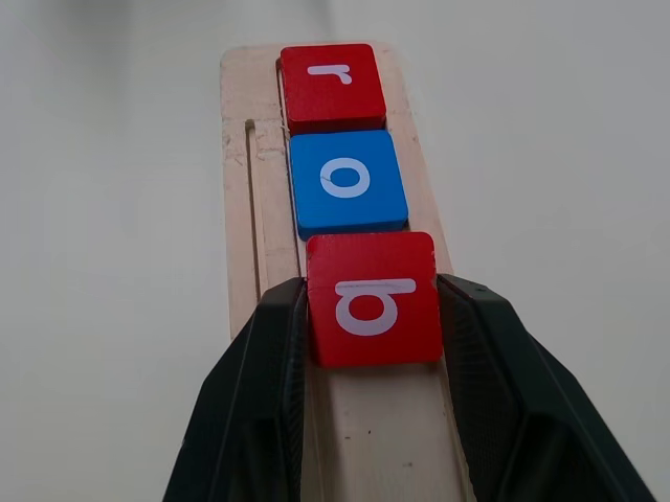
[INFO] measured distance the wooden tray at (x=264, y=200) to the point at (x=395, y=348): 5.6 cm
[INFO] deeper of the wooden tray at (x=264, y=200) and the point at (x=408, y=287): the wooden tray at (x=264, y=200)
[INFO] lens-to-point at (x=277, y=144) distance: 12.5 cm
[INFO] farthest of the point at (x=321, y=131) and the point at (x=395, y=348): the point at (x=321, y=131)
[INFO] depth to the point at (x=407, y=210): 11.4 cm
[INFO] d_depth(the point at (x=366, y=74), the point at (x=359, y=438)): 3.4 cm
